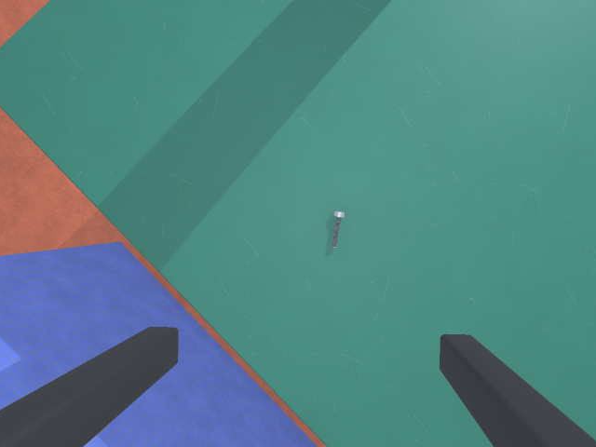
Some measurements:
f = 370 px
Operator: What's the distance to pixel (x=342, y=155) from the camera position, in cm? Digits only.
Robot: 39.1
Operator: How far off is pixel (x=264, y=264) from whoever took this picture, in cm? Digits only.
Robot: 40.0
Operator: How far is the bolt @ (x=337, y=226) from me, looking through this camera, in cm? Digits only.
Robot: 38.4
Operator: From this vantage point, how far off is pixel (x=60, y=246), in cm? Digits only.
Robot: 119.0
